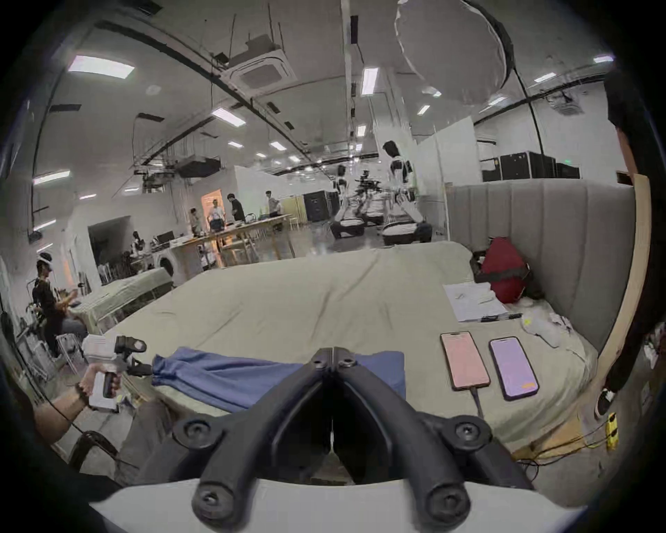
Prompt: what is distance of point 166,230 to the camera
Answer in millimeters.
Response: 5601 millimeters from the camera.

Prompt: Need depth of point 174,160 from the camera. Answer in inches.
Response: I'd say 197.1 inches.

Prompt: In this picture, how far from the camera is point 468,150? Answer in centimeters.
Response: It's roughly 195.2 centimeters from the lens.

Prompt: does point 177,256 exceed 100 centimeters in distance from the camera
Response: yes

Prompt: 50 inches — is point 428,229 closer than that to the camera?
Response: no

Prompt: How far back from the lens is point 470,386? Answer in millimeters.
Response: Point 470,386 sits about 252 millimeters away.

